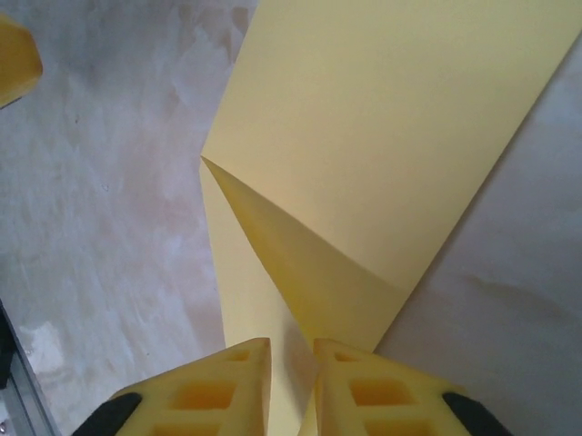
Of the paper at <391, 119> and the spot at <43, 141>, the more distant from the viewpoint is the spot at <43, 141>.
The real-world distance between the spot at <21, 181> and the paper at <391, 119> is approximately 304 mm.
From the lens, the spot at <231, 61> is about 138 mm away.
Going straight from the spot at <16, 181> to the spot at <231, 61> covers 253 mm.
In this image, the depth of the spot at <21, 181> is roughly 282 mm.
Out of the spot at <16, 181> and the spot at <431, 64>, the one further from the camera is the spot at <16, 181>.
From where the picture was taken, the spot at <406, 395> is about 67 mm away.
